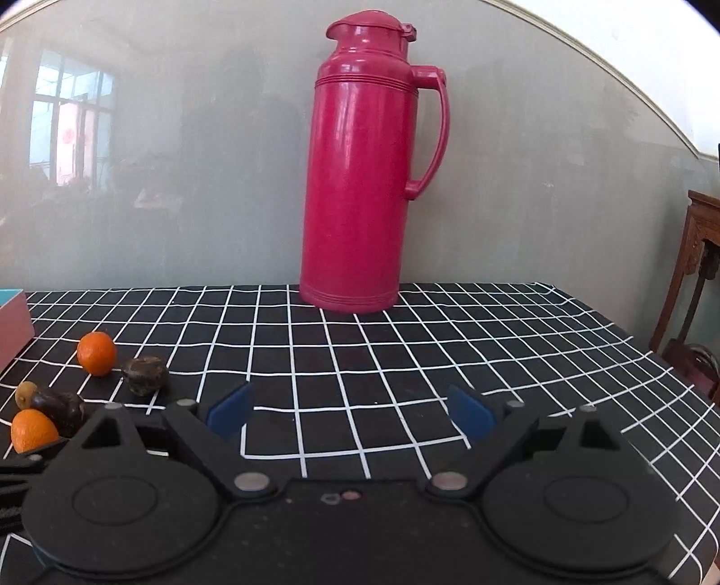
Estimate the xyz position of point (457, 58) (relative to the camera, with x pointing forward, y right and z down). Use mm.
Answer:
(413, 169, -400)

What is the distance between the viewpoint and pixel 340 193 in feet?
1.208

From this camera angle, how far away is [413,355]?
0.332 m

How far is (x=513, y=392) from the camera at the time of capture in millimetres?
279

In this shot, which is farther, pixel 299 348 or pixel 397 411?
pixel 299 348

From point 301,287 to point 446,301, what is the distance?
0.205 meters

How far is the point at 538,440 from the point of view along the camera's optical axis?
77 millimetres

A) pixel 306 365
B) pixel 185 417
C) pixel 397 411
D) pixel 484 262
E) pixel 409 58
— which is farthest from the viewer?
pixel 484 262

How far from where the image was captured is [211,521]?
0.043 metres

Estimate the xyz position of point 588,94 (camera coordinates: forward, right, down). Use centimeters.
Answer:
(47.1, 50.4, -45.2)

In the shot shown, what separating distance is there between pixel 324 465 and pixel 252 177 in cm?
39.0

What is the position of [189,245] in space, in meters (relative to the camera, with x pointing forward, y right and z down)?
(0.448, -0.240, -0.090)

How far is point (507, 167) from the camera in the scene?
0.505m

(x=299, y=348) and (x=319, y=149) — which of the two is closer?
(x=299, y=348)

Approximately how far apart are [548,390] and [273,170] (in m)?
0.437

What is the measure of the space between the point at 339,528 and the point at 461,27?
2.067ft

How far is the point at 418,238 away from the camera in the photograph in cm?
52.4

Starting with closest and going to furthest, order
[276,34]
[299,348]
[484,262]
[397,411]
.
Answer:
1. [397,411]
2. [299,348]
3. [276,34]
4. [484,262]

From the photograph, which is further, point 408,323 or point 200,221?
point 200,221

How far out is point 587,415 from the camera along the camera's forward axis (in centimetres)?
7.4

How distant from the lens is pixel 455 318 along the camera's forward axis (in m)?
0.421

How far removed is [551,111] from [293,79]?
476 mm

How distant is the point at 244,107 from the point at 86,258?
34.3cm
